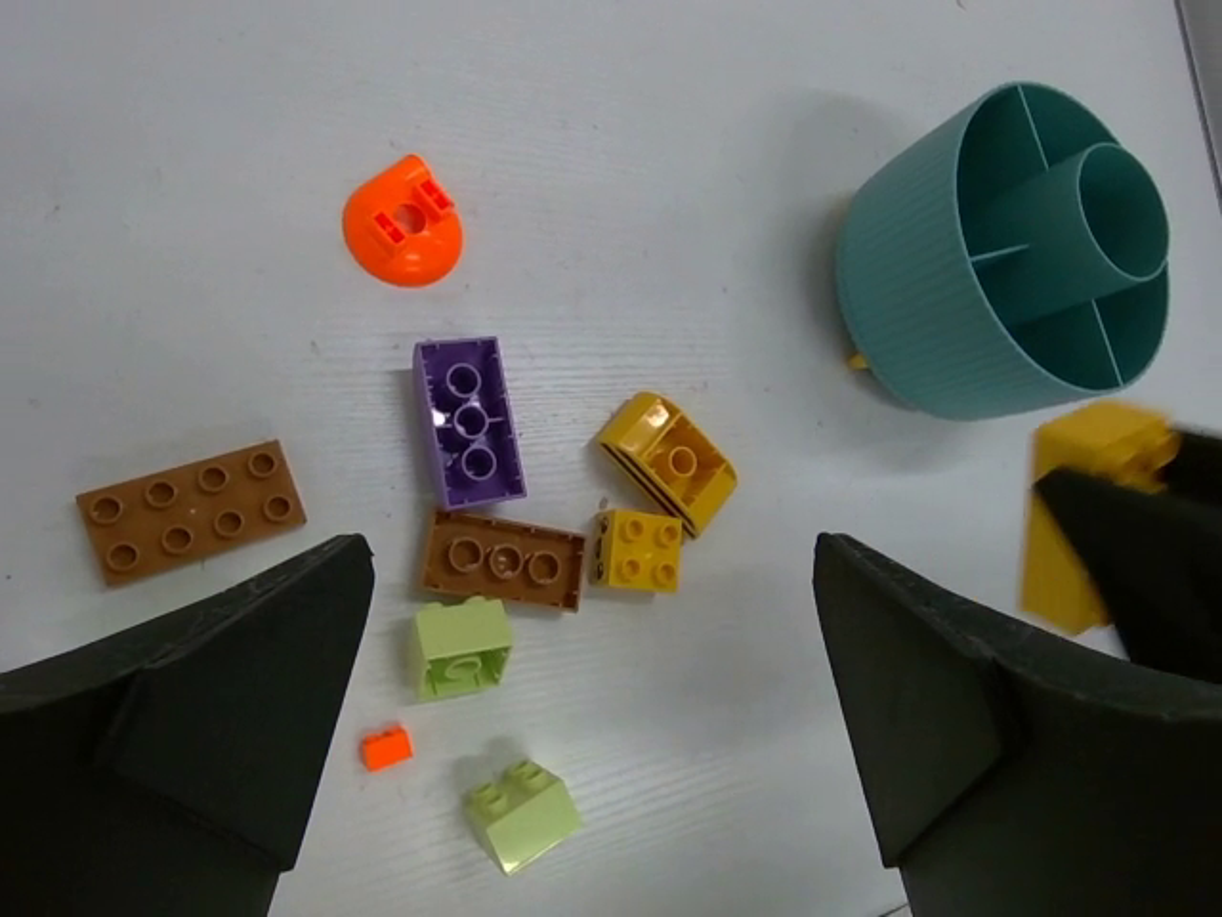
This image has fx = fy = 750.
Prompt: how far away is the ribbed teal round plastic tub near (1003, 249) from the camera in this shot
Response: 33.8 cm.

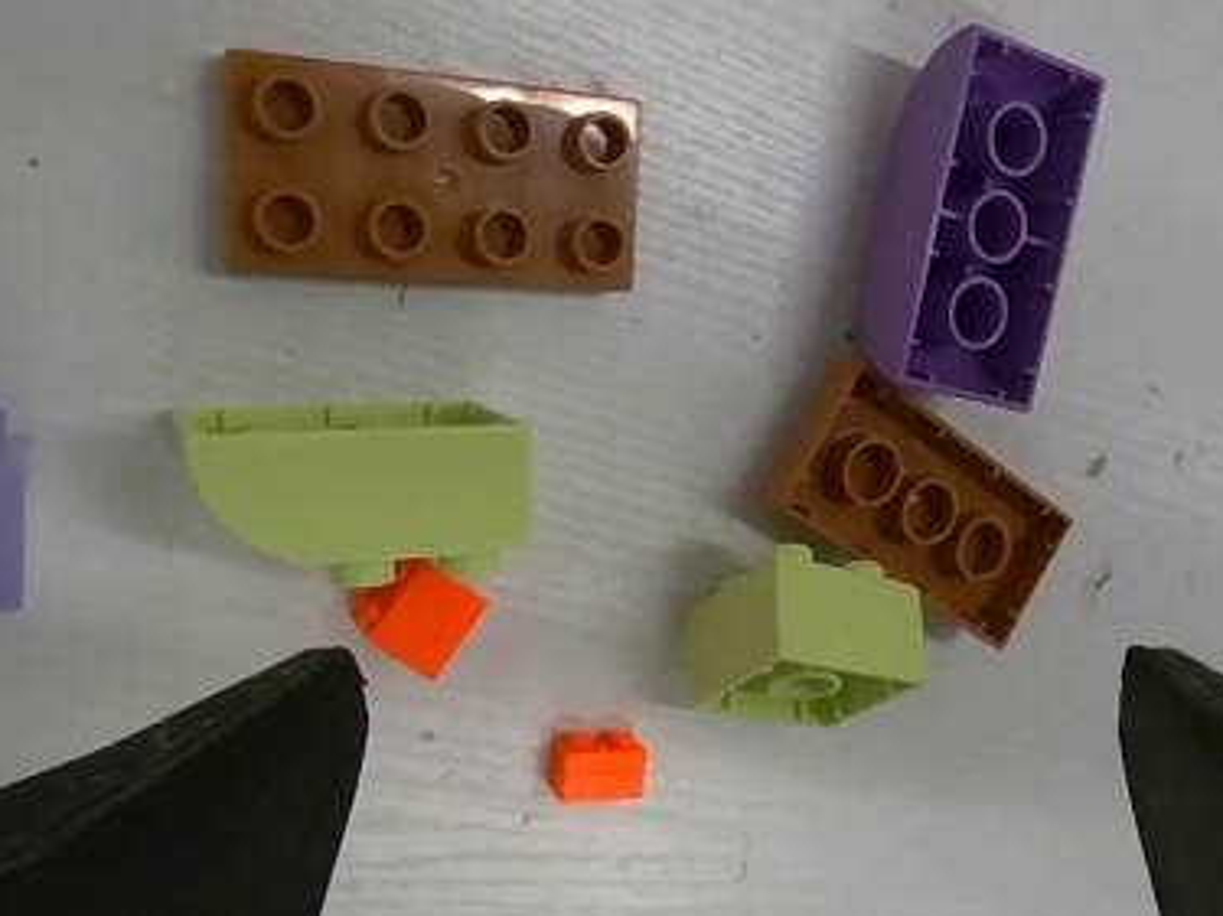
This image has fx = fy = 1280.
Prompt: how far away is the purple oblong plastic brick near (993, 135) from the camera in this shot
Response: 22.7 cm.

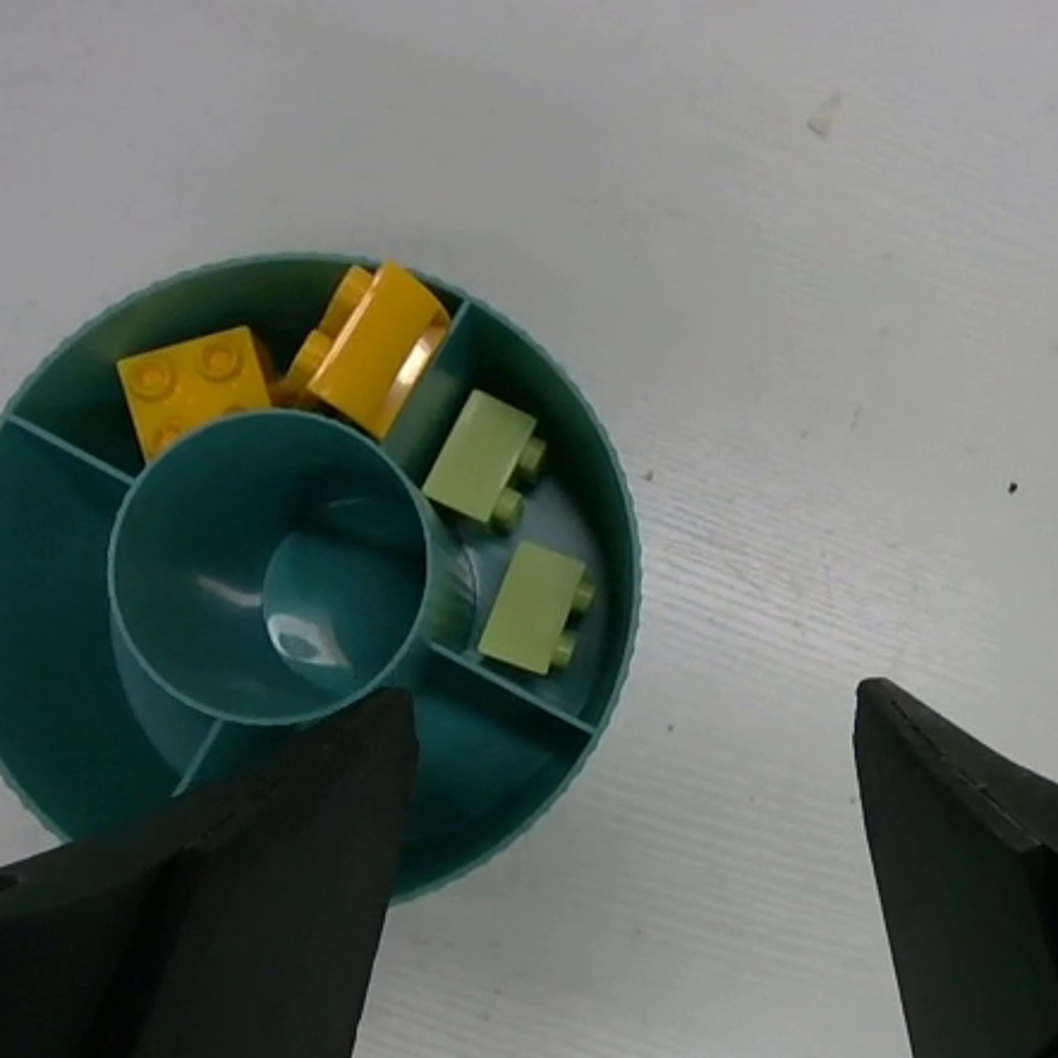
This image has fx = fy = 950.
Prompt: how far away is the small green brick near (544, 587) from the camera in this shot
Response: 25.1 cm.

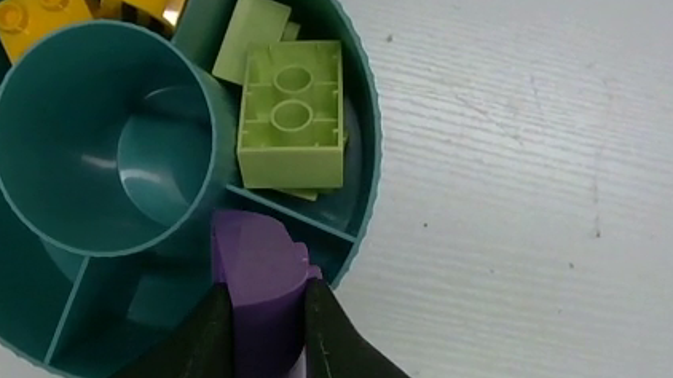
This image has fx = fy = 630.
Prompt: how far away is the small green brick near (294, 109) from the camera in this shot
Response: 20.1 cm.

